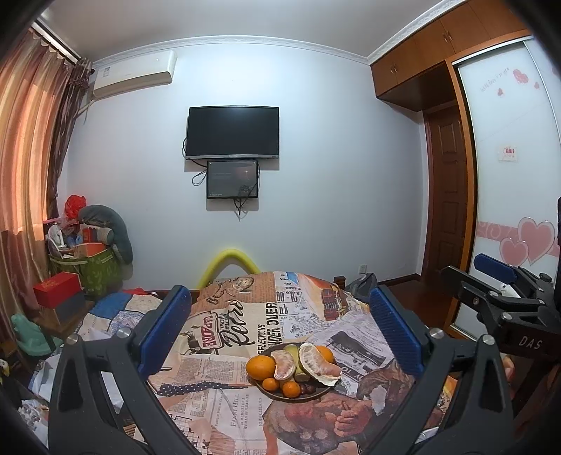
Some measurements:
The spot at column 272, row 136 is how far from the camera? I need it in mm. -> 1597 mm
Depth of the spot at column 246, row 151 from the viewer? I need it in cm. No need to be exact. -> 156 cm
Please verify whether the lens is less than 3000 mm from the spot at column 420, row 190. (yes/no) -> Yes
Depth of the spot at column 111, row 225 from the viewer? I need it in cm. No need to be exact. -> 130 cm
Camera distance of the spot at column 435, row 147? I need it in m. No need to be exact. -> 1.81 m
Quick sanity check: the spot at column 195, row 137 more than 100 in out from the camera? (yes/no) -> No
